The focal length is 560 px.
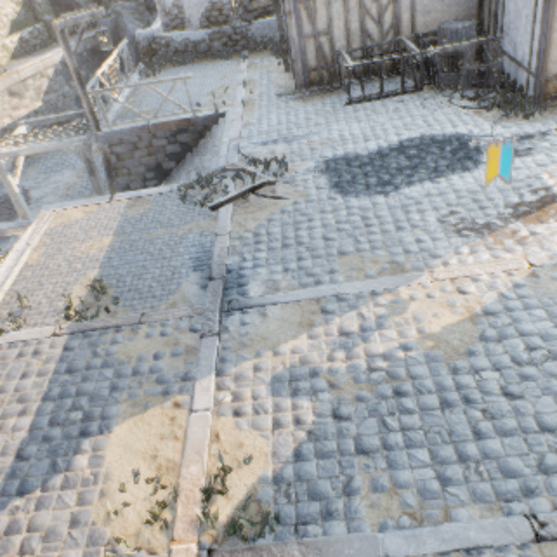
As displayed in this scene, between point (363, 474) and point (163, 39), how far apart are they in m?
20.2

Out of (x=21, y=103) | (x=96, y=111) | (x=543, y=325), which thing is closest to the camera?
(x=543, y=325)

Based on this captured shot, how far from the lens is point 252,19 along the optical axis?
69.9ft

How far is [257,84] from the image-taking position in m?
17.9

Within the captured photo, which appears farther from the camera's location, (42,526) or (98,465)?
(98,465)

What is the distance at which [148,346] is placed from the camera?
8.22m

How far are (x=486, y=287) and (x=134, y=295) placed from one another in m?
5.63

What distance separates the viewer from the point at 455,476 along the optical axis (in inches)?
222

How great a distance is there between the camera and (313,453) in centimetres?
617

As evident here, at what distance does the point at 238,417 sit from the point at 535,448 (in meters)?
3.37

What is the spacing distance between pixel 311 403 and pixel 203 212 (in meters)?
5.84

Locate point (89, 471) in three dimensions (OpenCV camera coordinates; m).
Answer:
(-2.24, 2.30, 6.51)

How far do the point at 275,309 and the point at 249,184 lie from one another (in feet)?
13.4

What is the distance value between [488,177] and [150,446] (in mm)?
4915

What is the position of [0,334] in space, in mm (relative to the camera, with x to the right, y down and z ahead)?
(-4503, 918, 9033)

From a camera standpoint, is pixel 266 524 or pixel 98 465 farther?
pixel 98 465

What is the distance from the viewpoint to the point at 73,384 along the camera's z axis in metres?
7.82

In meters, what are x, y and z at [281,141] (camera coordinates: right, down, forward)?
(0.09, -3.32, 13.75)

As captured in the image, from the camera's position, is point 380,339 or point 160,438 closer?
point 160,438

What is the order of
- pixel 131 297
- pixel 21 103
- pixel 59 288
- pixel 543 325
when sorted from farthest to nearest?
pixel 21 103 → pixel 59 288 → pixel 131 297 → pixel 543 325

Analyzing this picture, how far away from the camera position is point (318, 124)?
46.9 feet

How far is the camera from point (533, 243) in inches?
341

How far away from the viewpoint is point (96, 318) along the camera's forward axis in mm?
9083
